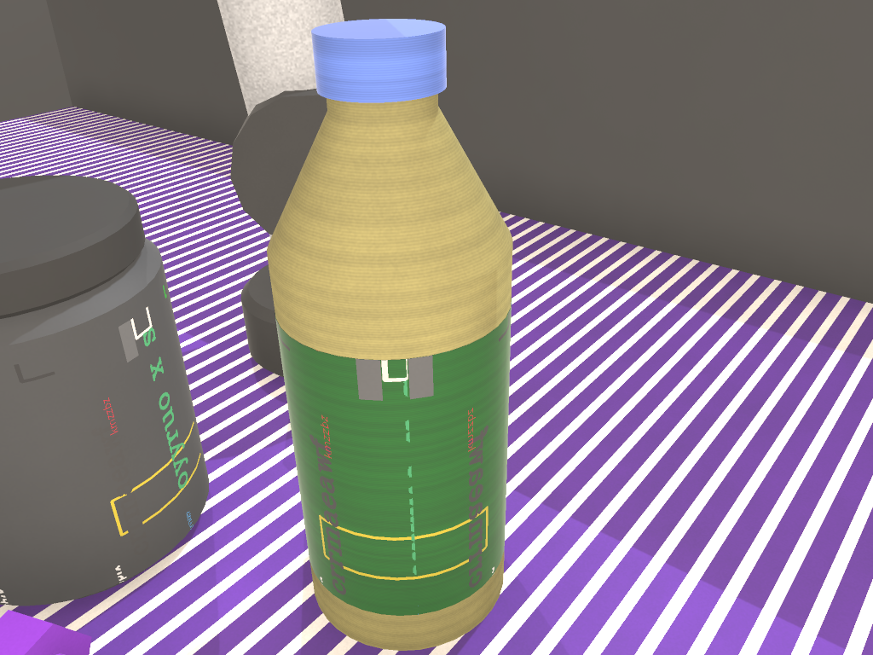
lens-to-bottle at pixel (395, 345) distance (centimeters):
17.7
the spot at (259, 569) distance from viewpoint (centimeters):
25.7
spatial distance the spot at (315, 362) to the bottle at pixel (395, 345) (centimeters):
2.2
the spot at (348, 244) depth estimate (centimeters):
17.2
the spot at (431, 178) depth value (centimeters):
17.4
the spot at (521, 383) camera range (centimeters):
35.1
distance the spot at (259, 569) to the spot at (521, 383) (centimeters):
14.6
